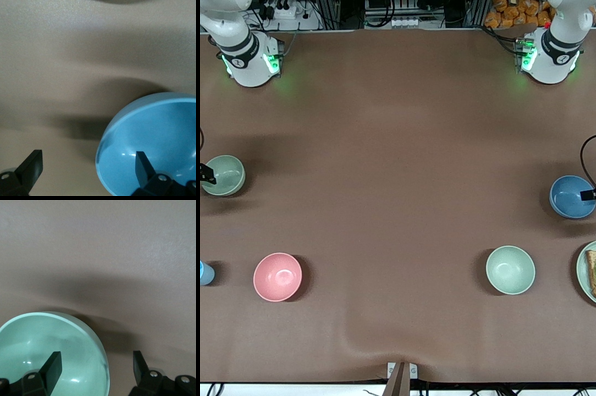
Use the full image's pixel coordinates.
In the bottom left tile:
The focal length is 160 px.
move needed by the fingertips to reach the green bowl near column 38, row 339, gripper frame
No need to be exact. 8cm to the left / 0cm up / 4cm forward
